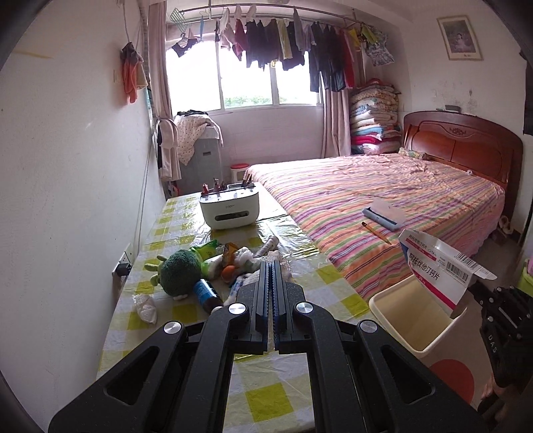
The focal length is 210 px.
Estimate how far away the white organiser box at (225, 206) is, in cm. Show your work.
Actual span ≈ 19.2 cm
Edges: (201, 211), (259, 200)
Span in pixels = √((259 - 201)² + (211 - 200)²) = 59 px
Depth = focal length · actual span / span in pixels = 210 · 19.2 / 59 = 68.3 cm
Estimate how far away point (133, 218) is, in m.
0.979
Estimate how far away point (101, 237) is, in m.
0.628
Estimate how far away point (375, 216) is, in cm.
62.4
